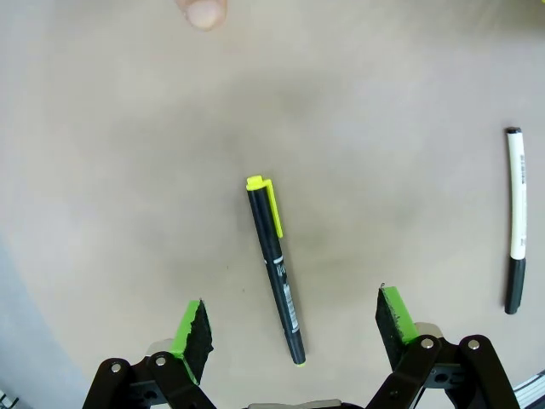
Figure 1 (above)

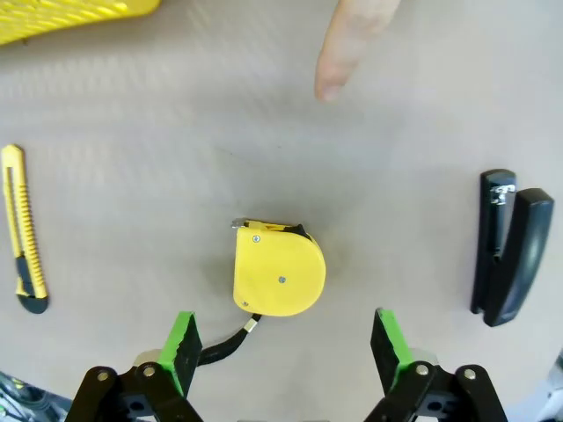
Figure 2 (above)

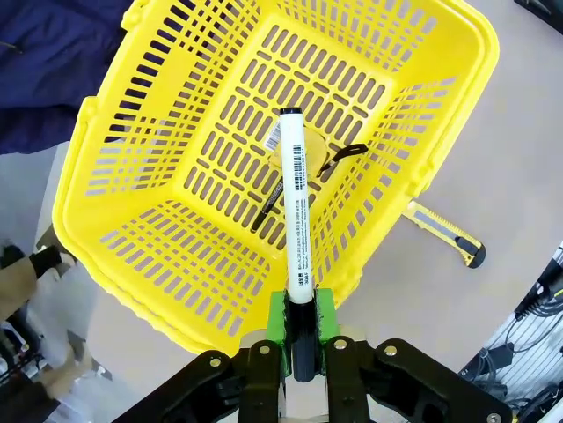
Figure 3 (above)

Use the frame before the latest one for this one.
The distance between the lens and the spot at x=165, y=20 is 0.166 meters.
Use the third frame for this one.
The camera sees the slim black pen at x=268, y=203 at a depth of 0.396 meters.
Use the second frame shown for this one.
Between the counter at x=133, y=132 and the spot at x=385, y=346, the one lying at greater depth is the counter at x=133, y=132.
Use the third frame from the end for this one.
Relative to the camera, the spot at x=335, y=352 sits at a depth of 0.199 meters.
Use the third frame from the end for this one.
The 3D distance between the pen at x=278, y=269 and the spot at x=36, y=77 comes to 0.213 meters.
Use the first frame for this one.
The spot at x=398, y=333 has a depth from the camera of 0.099 meters.
